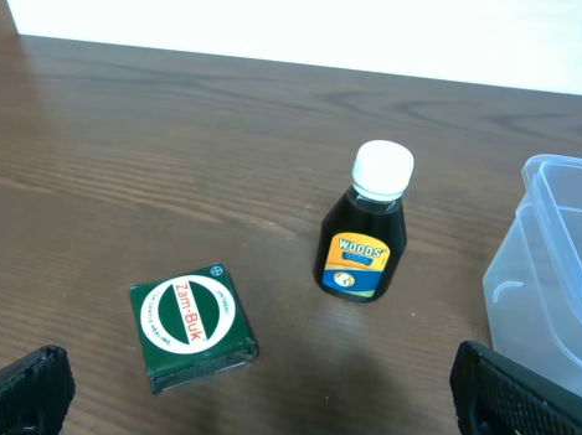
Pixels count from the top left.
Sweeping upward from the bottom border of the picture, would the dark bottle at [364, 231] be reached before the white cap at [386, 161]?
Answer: Yes.
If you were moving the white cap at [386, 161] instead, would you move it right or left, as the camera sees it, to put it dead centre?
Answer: Left.
